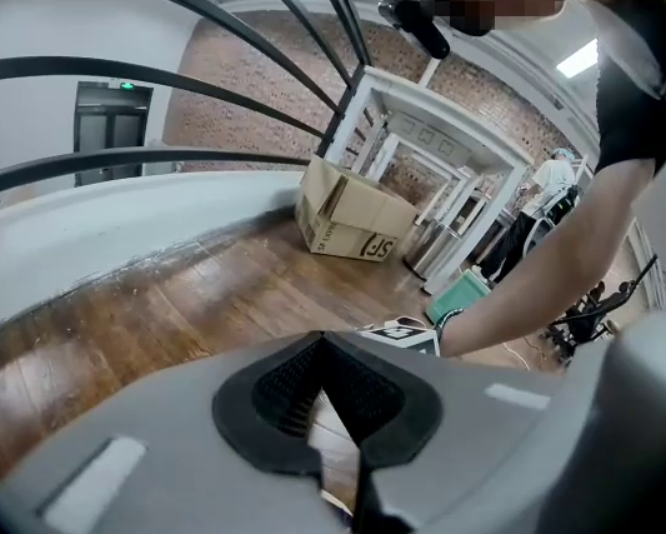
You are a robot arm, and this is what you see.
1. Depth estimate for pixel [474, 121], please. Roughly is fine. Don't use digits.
forty-eight centimetres
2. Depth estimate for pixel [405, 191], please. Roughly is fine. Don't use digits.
two hundred eighteen centimetres
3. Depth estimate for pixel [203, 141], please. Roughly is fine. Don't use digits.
two hundred fifty-eight centimetres
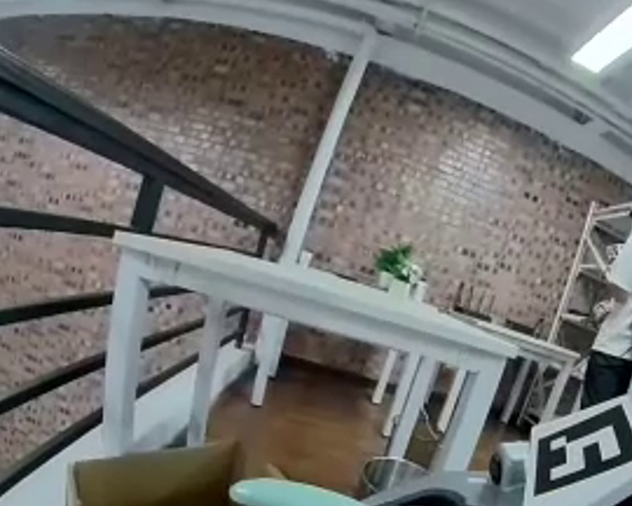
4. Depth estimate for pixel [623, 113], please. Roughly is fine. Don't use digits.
one hundred ninety-two centimetres
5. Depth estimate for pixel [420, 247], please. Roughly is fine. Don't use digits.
two hundred forty centimetres
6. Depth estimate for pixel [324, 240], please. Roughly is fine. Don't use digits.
two hundred forty-two centimetres
